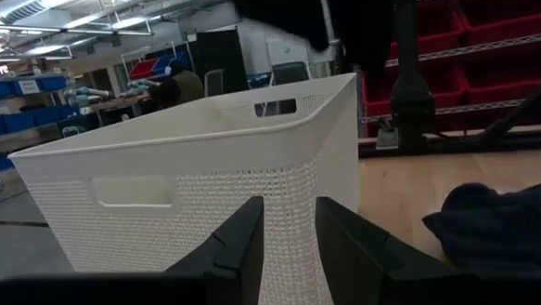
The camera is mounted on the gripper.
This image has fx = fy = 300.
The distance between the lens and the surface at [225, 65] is 3.80 m.
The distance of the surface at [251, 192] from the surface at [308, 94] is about 0.35 m.
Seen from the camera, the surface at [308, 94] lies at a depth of 0.49 m.
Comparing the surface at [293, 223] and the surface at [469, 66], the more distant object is the surface at [469, 66].
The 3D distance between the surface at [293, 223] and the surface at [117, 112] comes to 3.82 m.
